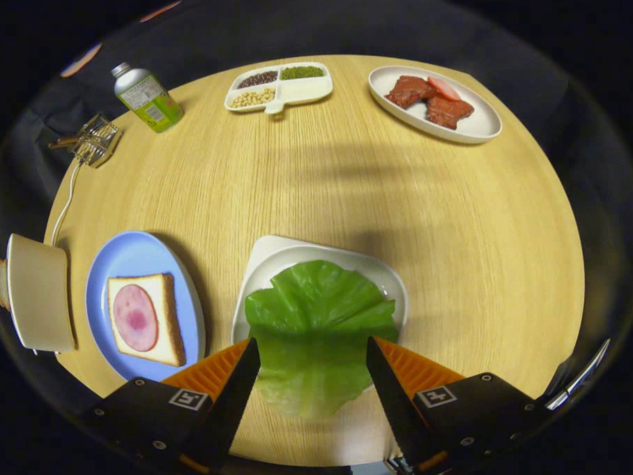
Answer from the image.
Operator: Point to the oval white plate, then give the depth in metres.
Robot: (477, 127), 0.22 metres
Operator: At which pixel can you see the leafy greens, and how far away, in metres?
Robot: (314, 333), 0.17 metres
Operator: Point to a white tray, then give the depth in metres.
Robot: (279, 252), 0.20 metres
